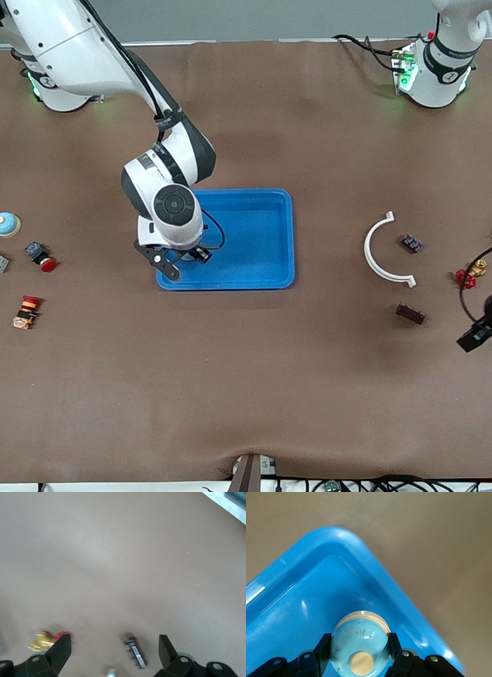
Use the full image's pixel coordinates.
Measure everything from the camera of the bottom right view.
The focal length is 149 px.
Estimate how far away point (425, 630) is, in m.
0.168
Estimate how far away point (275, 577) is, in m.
0.125
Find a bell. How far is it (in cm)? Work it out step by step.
Location: (360, 646)
Endpoints: (330, 643), (389, 643)
Apparent size = 389 − 330 = 59 px
Real size ≈ 5.3 cm
Distance = focal length × real size / apparent size = 149 × 5.3 / 59 = 13.4 cm
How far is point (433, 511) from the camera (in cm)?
17.9
